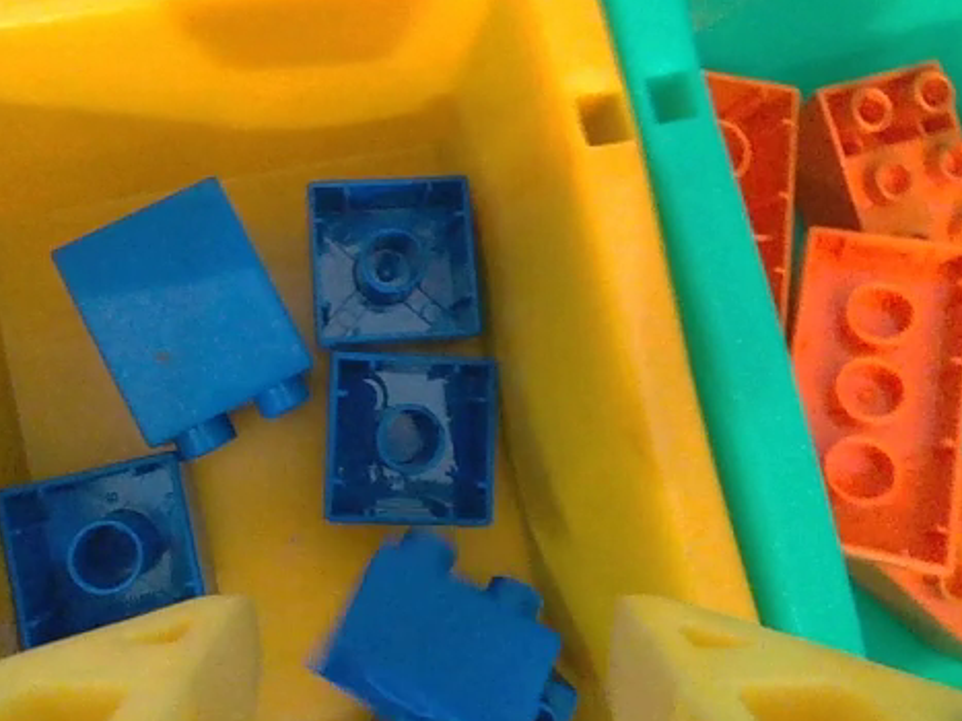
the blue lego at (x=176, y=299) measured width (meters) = 0.03
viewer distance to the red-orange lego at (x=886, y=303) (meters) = 0.16
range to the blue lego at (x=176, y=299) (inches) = 6
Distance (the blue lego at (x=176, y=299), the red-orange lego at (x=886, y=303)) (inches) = 5
